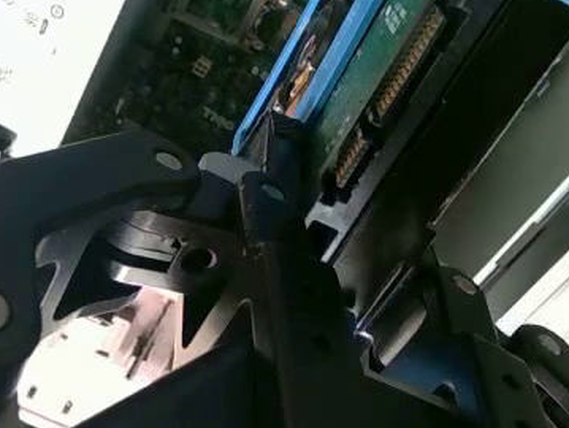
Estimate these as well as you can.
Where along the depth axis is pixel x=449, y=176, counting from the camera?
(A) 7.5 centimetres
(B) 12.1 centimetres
(B) 12.1 centimetres
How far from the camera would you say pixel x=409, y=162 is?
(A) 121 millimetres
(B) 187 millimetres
(A) 121 millimetres
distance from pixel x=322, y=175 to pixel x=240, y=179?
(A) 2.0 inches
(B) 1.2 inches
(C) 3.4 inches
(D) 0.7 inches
(D) 0.7 inches
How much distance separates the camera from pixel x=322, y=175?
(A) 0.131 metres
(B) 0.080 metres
(A) 0.131 metres
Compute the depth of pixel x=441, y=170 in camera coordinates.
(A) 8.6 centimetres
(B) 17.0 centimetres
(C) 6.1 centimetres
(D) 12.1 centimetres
(D) 12.1 centimetres
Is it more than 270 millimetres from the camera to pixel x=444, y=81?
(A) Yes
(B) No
(B) No
